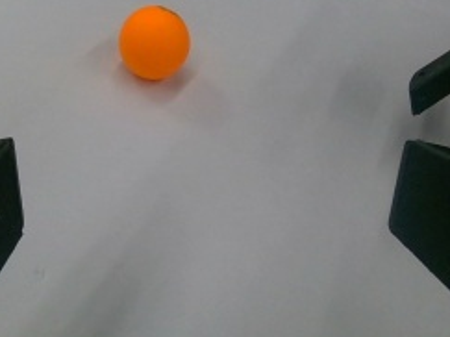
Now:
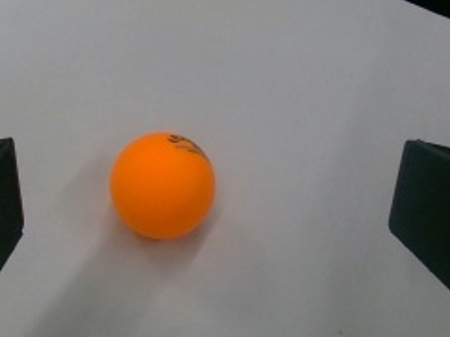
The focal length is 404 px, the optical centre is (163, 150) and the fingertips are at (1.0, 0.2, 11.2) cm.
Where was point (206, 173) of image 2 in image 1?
[182, 28]
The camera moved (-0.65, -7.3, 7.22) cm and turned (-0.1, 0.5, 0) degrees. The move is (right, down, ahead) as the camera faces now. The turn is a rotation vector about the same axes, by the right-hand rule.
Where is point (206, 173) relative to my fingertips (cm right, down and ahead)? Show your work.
In image 1: (182, 28)
Lens distortion: small
Corrected for the turn = (182, 28) rotated by (0.1, -0.5, 0) degrees = (178, 27)
Shift in y = 27 − 173 = -146 px
Pixels from centre = 27 − 150 = -123 px
Depth = (focal length × move down − pixels from centre × move ahead) / shift = (404 × (-7.3) − (-123) × 7.22) / (-146) = (-2949.2 − (-888.06)) / (-146) = -2061.14 / (-146) = 14.1 cm
Right of the camera = (x − centre x) × depth / focal length = (206 − 163) × 14.1 / 404 = 1.5 cm
Down from the camera = (y − centre y) × depth / focal length = (173 − 150) × 14.1 / 404 = 0.8 cm
From the fingertips = (right, down, depth) − fingertips = (1.5, 0.8, 14.1) − (1.0, 0.2, 11.2) = (0.5, 0.6, 2.9) cm
Between the fingers? no
